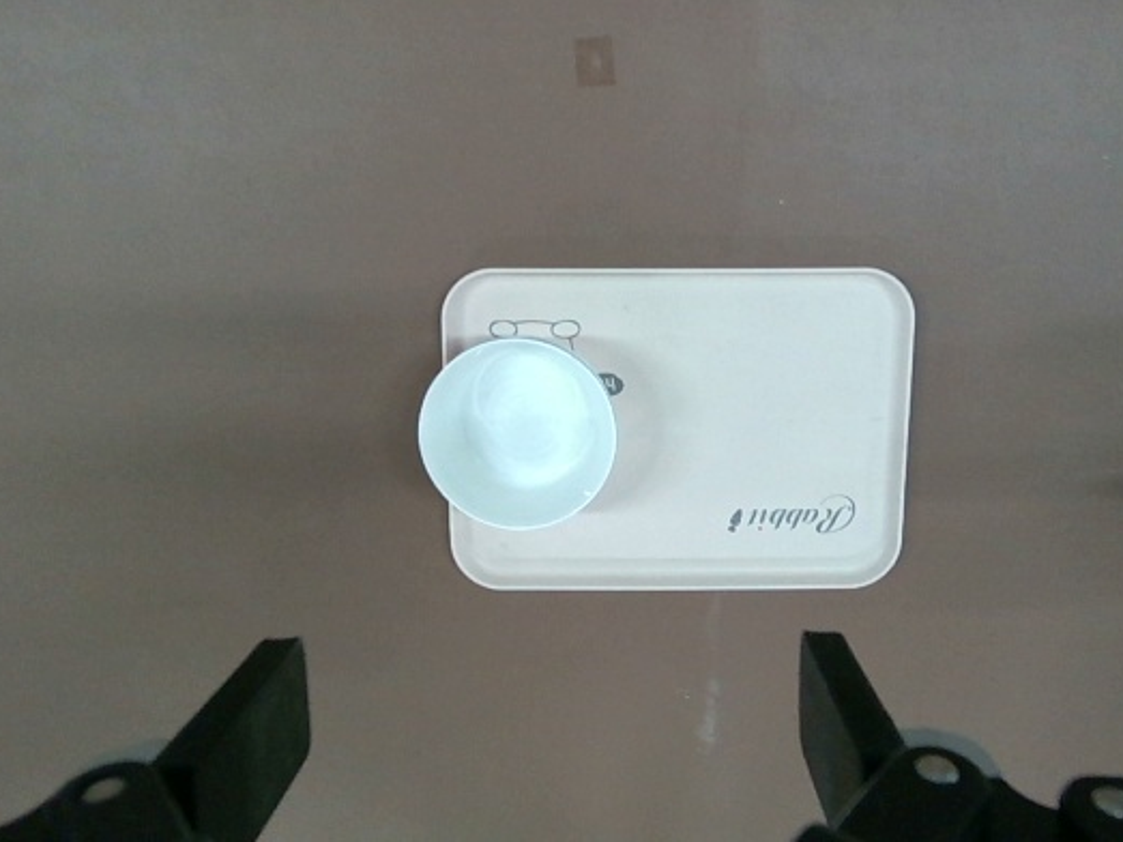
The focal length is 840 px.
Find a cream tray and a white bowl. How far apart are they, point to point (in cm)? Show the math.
Cream tray: at (776, 458), depth ≈ 56.2 cm
White bowl: at (520, 434), depth ≈ 54.4 cm
Difference across the image ≈ 17.1 cm
Depth difference = 56.2 − 54.4 = 1.8 cm
Total distance = √(difference across the image² + depth difference²) = √(17.1² + 1.8²) = 17.2 cm
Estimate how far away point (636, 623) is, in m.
0.583
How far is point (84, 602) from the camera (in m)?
0.582
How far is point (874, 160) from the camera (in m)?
0.529
